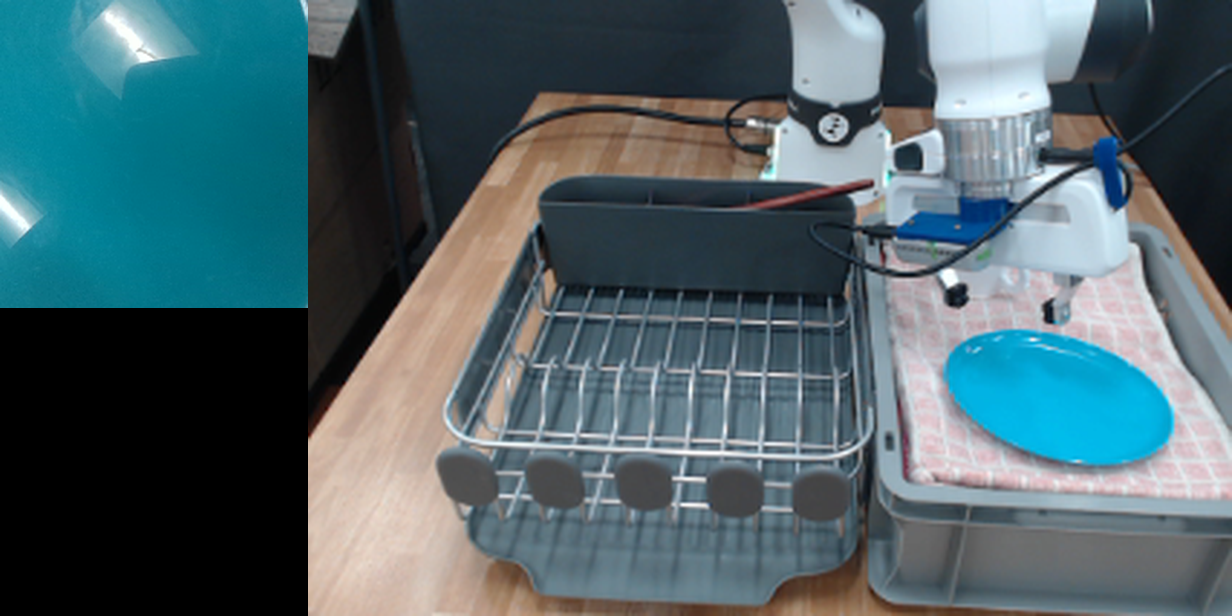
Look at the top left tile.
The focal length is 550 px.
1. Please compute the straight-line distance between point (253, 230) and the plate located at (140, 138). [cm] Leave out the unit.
2.7
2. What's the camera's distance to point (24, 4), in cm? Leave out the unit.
10.8
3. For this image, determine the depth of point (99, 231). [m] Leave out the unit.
0.113
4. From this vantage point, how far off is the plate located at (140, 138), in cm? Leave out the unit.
10.6
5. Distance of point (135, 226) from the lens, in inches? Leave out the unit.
4.3
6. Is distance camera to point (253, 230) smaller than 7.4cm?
No.
